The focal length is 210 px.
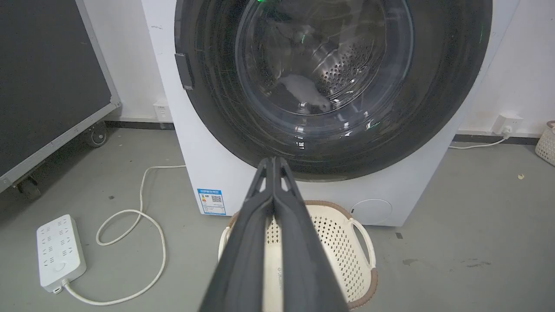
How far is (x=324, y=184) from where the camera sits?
54.3 centimetres

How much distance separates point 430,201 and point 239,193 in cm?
66.9

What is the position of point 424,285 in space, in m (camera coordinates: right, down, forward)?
(0.375, 0.339, 0.518)

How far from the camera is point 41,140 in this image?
0.72 meters

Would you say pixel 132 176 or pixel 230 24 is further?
pixel 132 176

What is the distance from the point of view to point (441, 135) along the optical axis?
436 millimetres

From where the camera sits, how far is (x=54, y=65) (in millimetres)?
740

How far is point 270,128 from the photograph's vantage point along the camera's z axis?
45.5 cm

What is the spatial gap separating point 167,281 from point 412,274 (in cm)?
63.7

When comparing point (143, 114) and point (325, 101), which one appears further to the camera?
point (143, 114)

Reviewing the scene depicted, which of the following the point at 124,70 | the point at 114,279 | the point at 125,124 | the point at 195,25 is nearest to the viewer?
the point at 195,25

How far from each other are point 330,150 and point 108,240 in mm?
703

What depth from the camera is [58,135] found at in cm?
78.3

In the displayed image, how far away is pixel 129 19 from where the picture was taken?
0.86 m

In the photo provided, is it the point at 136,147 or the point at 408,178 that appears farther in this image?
the point at 136,147

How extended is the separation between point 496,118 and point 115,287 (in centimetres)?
162.3

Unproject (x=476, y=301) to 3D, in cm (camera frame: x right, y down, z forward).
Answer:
(48.6, 36.4, 47.9)

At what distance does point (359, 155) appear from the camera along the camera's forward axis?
426 millimetres

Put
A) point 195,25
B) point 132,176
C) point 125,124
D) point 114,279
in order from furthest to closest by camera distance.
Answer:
1. point 125,124
2. point 132,176
3. point 114,279
4. point 195,25

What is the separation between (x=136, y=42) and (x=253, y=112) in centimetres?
84.6

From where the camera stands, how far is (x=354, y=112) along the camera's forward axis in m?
0.44

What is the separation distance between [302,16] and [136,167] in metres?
0.90

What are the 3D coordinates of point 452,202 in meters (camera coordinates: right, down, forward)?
(0.629, 0.180, 0.733)
